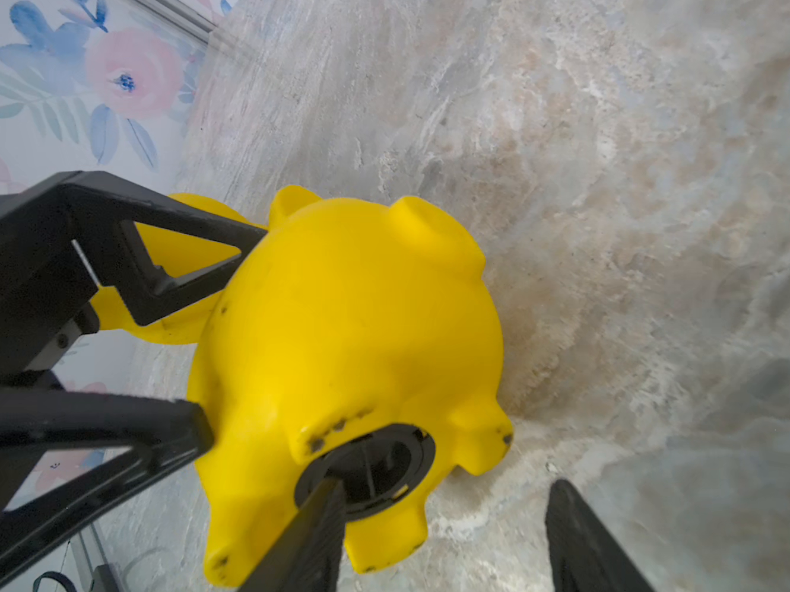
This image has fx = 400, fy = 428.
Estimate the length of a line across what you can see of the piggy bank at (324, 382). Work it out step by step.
Real span ≈ 8.7 cm
Opposite edges: (212, 428), (496, 312)
Apparent span = √((496 - 212)² + (428 - 312)²) = 307 px
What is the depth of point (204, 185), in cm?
51.0
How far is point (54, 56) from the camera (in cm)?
59.0
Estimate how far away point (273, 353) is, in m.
0.103
